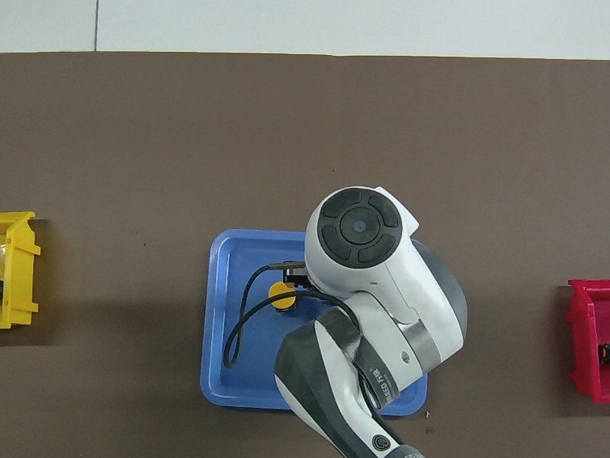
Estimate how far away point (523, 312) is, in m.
0.850
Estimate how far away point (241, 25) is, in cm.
91.0
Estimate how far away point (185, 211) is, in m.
0.876
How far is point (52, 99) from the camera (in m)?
0.887
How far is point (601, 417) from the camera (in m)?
0.837
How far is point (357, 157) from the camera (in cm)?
88.1
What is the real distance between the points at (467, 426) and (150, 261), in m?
0.548
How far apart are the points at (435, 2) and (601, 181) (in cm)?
39.7
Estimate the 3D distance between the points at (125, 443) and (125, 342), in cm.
15.0
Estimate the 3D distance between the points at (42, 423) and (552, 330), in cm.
78.4
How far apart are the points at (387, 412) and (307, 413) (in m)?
0.376
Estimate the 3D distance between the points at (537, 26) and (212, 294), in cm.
68.3
